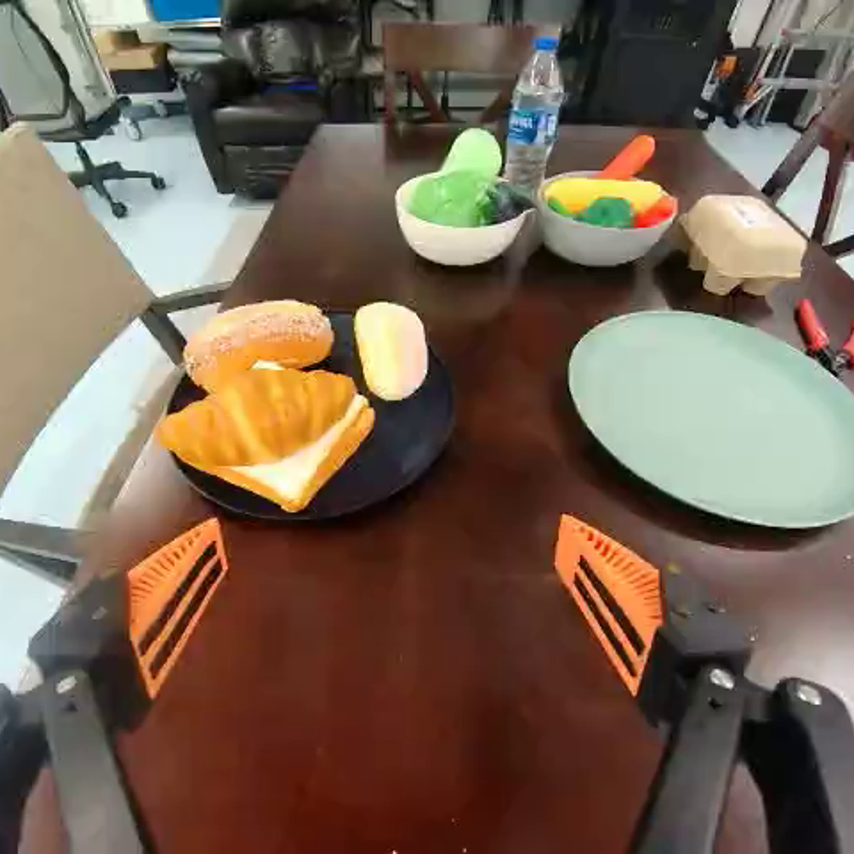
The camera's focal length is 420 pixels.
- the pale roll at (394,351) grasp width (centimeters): 6.1
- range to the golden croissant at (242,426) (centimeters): 28.4
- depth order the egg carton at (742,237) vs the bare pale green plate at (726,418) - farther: egg carton
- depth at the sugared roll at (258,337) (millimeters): 372
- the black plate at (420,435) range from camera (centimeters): 36.3
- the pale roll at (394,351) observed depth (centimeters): 36.4
